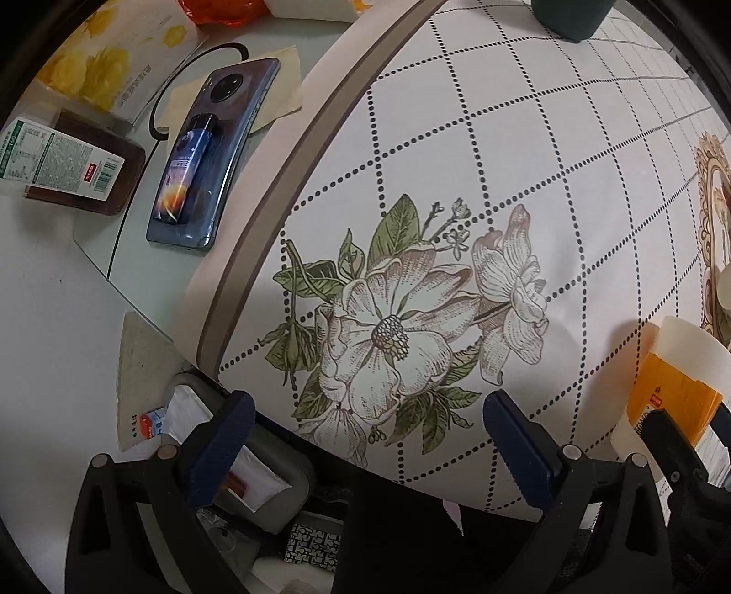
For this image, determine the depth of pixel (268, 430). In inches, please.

20.6 inches.

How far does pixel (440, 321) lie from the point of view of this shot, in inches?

5.5 inches.

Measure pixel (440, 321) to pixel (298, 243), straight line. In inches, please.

3.4 inches.

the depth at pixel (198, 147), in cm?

13.8 centimeters.

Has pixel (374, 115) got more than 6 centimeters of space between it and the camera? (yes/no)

Yes.

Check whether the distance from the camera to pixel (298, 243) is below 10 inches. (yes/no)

Yes.

